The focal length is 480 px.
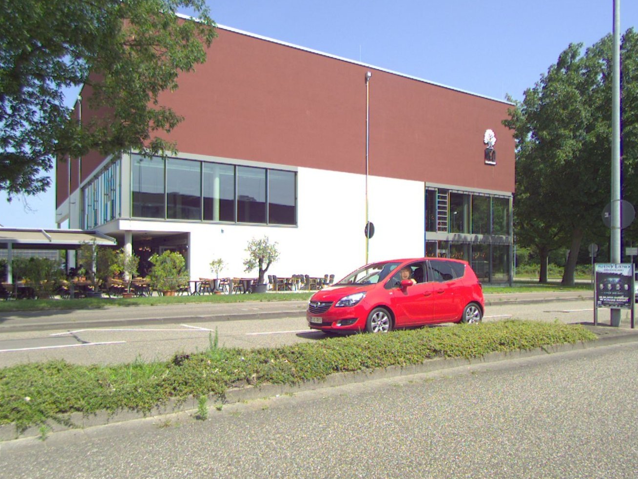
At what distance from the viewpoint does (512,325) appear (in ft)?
25.5

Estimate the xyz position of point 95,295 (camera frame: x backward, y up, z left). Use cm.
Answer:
(-1630, -191, 789)

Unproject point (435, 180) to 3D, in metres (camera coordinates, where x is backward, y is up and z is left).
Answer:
(-36.23, 4.15, -8.46)

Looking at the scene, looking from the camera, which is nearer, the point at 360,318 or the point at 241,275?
the point at 360,318

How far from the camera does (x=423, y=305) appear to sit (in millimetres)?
9932

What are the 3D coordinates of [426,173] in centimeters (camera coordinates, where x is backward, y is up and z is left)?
(-3573, 455, -767)

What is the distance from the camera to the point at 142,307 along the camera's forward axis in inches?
558

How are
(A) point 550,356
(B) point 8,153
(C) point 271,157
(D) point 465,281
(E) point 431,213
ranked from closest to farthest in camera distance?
(A) point 550,356
(D) point 465,281
(B) point 8,153
(C) point 271,157
(E) point 431,213

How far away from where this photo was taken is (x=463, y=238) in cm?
3786

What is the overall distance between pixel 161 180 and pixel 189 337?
17389 millimetres

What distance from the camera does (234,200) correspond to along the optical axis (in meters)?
26.9

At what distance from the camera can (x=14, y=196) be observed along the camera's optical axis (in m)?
14.9

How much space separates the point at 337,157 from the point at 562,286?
607 inches

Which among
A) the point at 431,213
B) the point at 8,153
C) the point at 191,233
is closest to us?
the point at 8,153

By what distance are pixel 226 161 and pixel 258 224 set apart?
3.86 meters

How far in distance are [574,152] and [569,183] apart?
2.75 meters

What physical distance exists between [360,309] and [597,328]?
435 cm

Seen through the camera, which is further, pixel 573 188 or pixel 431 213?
pixel 431 213

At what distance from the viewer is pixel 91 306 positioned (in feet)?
46.5

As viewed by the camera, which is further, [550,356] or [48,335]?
[48,335]

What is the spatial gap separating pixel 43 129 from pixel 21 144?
2.81 ft

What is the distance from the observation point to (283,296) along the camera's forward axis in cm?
1872

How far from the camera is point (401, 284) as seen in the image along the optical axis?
9.74 meters
